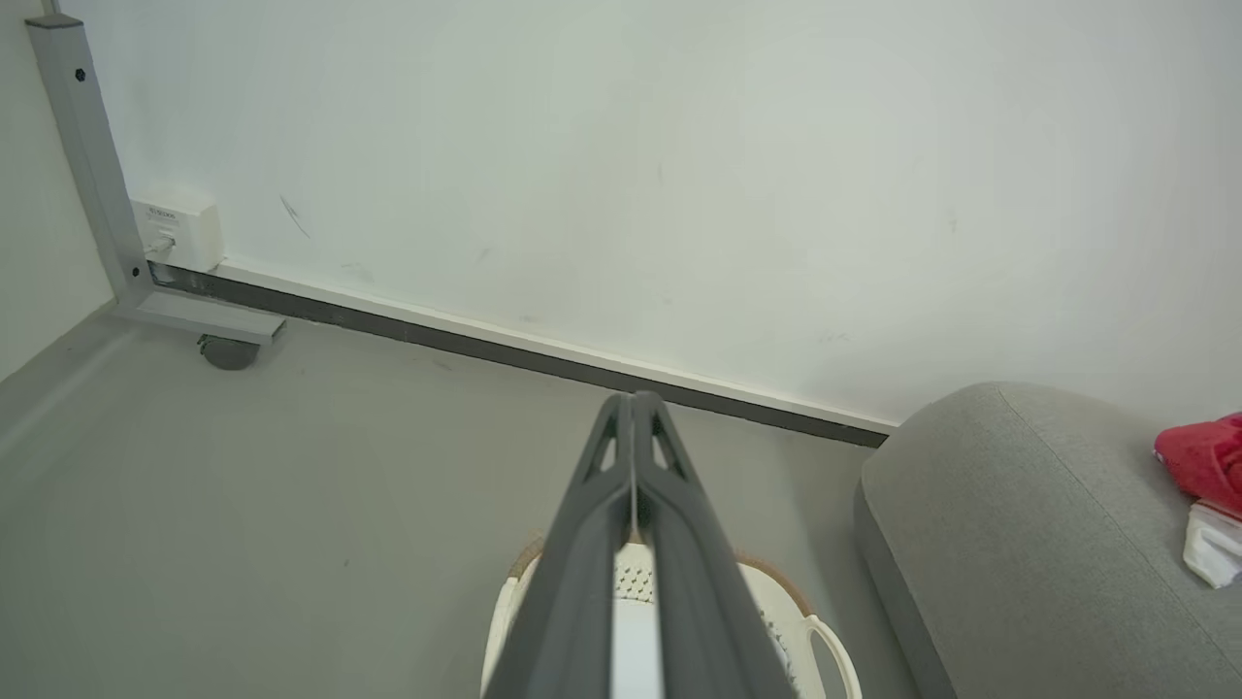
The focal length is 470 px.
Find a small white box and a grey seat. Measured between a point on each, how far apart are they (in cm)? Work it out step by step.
Small white box: at (175, 215), depth ≈ 58.7 cm
Grey seat: at (1020, 503), depth ≈ 46.8 cm
Difference across the image ≈ 104.6 cm
Depth difference = 58.7 - 46.8 = 11.9 cm
Total distance = √(difference across the image² + depth difference²) = √(104.6² + 11.9²) = 105.3 cm
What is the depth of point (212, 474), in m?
0.516
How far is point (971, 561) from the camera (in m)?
0.493
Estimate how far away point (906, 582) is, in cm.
56.5
